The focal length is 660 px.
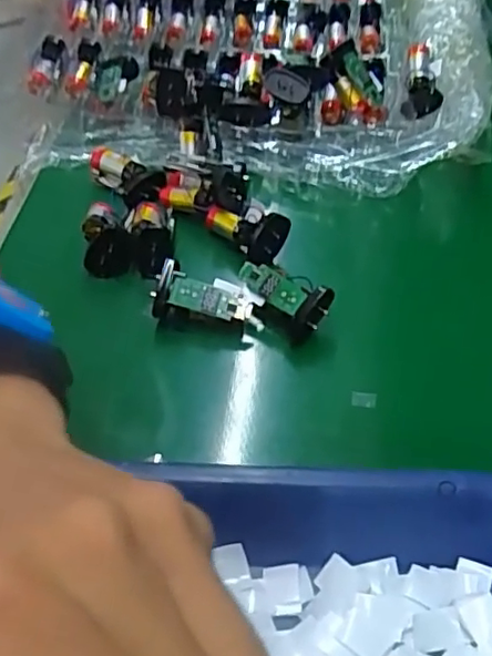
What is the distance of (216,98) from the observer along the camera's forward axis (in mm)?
474

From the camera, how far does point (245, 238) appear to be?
0.40 metres

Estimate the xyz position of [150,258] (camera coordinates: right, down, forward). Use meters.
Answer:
(-0.054, -0.039, 0.390)

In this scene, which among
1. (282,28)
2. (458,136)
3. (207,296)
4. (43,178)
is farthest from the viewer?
(282,28)

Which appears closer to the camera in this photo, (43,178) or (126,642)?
(126,642)

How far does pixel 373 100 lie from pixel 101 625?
0.45 m

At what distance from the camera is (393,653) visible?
9.65 inches

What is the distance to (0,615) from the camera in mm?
110

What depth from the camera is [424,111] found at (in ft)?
1.61

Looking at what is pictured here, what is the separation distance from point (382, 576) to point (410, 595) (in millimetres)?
13

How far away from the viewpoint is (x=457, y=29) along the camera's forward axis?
0.51 metres

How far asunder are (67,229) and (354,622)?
299 millimetres

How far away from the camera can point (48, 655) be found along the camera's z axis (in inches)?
4.25

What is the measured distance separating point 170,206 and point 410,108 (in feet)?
0.67

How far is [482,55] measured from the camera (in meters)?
0.50

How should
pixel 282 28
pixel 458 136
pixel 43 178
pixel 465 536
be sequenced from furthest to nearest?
pixel 282 28 > pixel 43 178 > pixel 458 136 > pixel 465 536

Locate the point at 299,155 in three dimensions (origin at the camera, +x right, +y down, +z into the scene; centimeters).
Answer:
(3.8, -11.8, 45.6)

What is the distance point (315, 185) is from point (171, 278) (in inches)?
5.95

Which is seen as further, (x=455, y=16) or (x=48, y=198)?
(x=455, y=16)

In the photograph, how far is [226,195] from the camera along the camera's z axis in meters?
0.41

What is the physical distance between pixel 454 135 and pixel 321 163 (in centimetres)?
8.9

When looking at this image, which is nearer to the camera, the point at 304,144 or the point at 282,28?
the point at 304,144

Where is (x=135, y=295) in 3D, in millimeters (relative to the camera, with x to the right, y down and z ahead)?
(-65, -19, 407)
